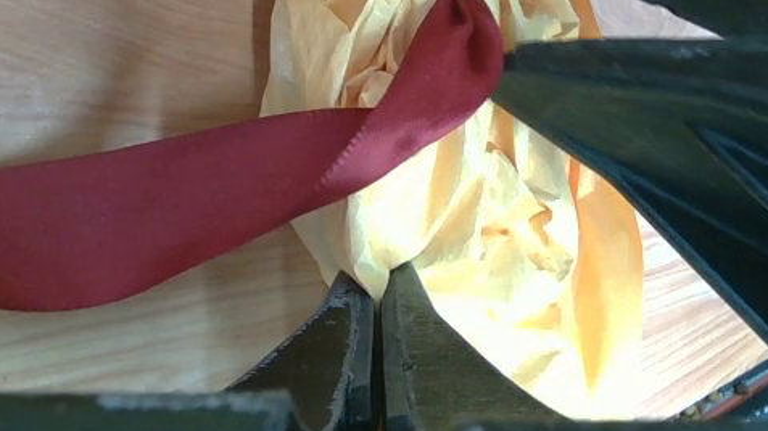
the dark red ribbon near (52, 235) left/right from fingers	5cm to the left
